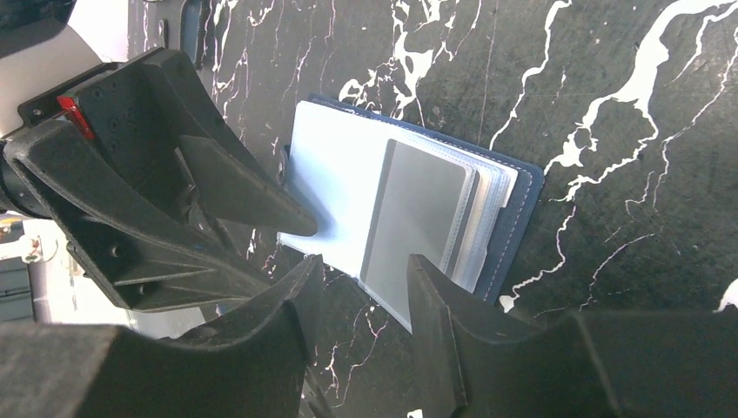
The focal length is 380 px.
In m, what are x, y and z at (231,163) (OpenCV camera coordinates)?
(-0.075, -0.027, 0.206)

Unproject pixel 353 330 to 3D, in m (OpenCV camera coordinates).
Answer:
(-0.011, 0.079, 0.254)

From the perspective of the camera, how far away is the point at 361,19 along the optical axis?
21.7 cm

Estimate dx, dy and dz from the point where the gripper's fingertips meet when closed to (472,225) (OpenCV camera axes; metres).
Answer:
(0.046, -0.013, 0.012)

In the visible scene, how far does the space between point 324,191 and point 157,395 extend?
0.196 m

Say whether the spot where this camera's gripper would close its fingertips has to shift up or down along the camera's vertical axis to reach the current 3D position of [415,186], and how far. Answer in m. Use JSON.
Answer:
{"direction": "up", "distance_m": 0.032}

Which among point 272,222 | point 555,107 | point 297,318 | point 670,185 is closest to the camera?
point 297,318

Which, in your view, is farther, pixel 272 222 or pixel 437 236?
pixel 272 222

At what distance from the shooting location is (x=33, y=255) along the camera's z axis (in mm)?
1271

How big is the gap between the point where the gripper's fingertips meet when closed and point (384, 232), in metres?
0.055

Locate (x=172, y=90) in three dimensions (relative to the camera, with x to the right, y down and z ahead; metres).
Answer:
(-0.098, -0.061, 0.186)

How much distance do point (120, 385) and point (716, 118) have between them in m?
0.155

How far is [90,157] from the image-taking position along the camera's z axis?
14.8 cm

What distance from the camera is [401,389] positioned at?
0.226 m

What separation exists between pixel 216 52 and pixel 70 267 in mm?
1345

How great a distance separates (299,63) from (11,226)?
1.528 m

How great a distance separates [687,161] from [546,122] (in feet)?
0.155

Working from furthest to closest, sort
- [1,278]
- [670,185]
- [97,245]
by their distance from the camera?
[1,278] > [97,245] > [670,185]

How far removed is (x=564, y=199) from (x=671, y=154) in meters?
0.036

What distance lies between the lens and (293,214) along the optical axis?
8.66 inches

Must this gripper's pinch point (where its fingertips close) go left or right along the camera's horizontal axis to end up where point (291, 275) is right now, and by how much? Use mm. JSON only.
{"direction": "left", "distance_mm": 22}

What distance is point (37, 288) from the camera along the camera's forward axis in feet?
7.713

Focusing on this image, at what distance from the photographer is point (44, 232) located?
125.7 centimetres

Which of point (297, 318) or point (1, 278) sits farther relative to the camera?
point (1, 278)

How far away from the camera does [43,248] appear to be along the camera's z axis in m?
1.268

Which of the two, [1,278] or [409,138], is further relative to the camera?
[1,278]

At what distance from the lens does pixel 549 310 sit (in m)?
0.156
